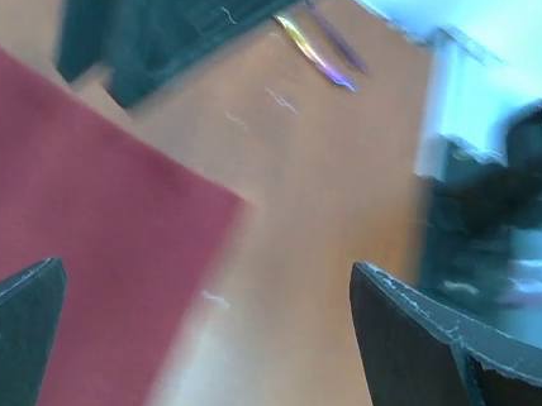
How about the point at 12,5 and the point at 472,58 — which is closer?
the point at 12,5

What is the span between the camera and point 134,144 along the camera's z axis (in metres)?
0.369

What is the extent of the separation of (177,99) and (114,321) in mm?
192

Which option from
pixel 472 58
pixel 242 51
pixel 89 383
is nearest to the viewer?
pixel 89 383

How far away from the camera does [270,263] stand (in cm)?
39.7

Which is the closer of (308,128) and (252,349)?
(252,349)

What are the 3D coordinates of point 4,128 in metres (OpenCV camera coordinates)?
(-0.180, -0.051, 0.318)

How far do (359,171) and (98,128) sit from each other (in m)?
0.258

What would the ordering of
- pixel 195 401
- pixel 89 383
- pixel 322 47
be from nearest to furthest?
pixel 89 383 → pixel 195 401 → pixel 322 47

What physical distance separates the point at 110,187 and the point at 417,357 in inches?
11.28

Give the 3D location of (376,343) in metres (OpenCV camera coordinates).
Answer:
(0.026, 0.034, 0.124)

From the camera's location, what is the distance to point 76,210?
324mm

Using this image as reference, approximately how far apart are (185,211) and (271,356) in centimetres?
12.4

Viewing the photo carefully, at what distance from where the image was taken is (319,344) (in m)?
0.393

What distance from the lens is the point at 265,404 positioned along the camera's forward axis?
34.9 cm

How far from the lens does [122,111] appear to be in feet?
1.228

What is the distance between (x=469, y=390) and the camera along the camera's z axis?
79 mm

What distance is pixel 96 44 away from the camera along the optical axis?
211 millimetres

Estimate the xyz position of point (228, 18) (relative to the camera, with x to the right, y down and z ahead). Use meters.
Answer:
(-0.012, -0.054, 0.142)

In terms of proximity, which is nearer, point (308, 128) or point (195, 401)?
point (195, 401)

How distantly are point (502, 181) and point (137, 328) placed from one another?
0.326 meters

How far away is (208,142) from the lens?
16.09 inches

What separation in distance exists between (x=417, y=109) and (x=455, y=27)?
0.538ft
